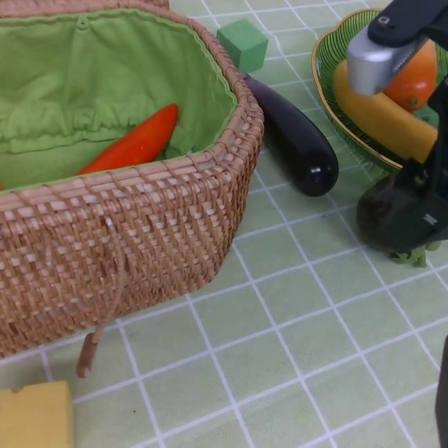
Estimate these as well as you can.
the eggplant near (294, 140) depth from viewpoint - 0.46 meters
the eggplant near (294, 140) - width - 0.04 meters
